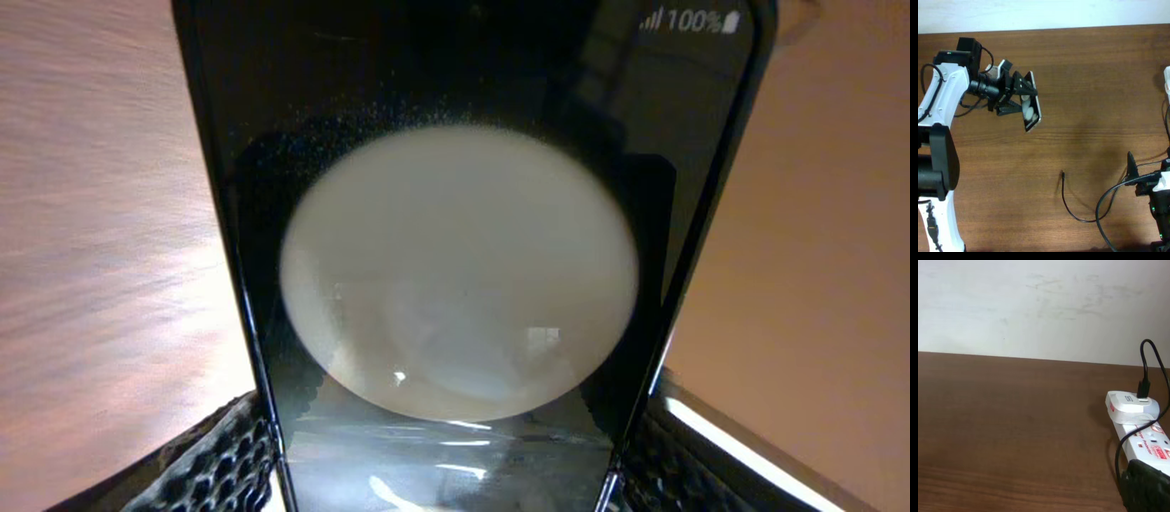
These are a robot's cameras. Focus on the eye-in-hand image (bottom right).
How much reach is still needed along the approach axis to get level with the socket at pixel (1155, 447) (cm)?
Close to 17.3 centimetres.
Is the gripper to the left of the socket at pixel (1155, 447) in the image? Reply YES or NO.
YES
